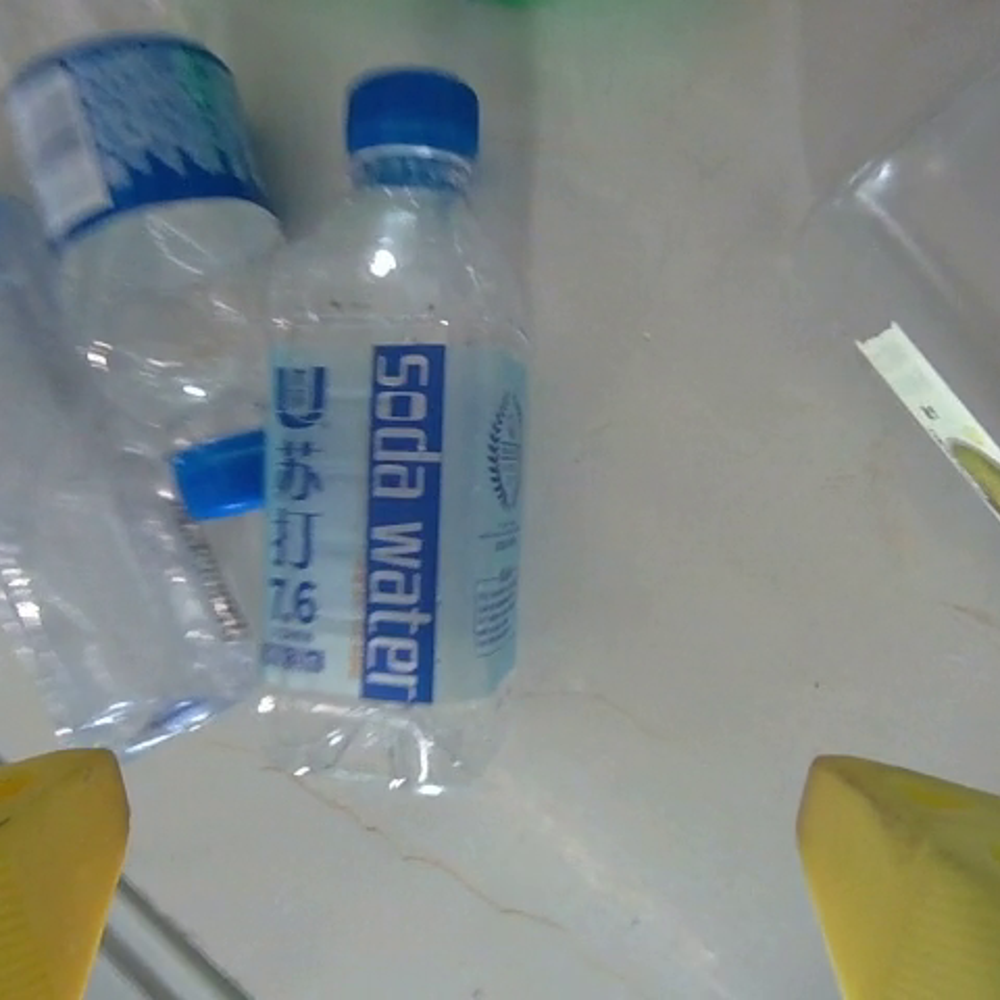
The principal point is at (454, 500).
Starting at the gripper's fingertips, how far do you go along each camera axis (x right, y down, z forward) to get to the bottle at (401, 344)? Answer in cm as x, y, z.
(-1.2, -6.6, 7.8)
